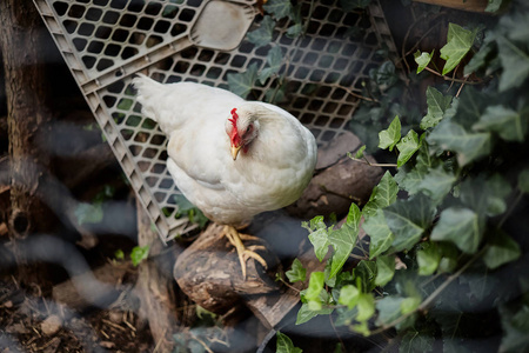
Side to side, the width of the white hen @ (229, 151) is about 0.2 m.
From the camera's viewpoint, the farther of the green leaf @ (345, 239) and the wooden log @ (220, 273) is the wooden log.
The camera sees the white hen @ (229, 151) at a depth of 1.3 m.
